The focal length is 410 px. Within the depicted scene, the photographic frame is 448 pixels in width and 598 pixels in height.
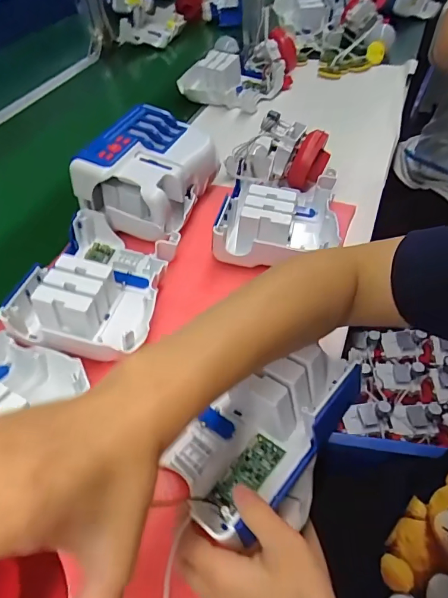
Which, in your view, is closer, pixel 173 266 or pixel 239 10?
pixel 173 266

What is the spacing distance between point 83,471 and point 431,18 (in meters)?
1.35

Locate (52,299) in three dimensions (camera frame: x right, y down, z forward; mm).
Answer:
(-170, 1, 404)

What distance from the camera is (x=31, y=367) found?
415 millimetres

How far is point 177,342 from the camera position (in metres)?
0.22

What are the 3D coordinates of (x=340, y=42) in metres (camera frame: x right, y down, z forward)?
(0.269, -0.594, 0.943)

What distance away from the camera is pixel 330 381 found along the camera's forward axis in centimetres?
37.9

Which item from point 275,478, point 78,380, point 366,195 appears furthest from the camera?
point 366,195

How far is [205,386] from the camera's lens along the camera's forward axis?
0.20 meters

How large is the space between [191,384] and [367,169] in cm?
96.0

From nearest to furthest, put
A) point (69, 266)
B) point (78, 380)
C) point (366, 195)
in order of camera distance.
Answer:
point (78, 380), point (69, 266), point (366, 195)

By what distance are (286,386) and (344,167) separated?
2.679 ft

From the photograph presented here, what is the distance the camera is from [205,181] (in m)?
0.58

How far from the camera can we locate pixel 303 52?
3.091 ft

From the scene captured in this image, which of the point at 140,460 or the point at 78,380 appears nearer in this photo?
the point at 140,460

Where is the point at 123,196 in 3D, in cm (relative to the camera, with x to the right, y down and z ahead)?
(-13.1, -13.4, 53.4)

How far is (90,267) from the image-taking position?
1.433ft

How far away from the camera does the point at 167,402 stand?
18.9 cm

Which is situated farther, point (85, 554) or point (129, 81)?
point (129, 81)

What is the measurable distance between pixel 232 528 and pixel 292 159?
18.81 inches

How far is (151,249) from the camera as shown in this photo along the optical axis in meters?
0.56

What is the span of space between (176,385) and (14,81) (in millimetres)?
1537

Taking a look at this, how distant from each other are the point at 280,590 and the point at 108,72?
1.25m
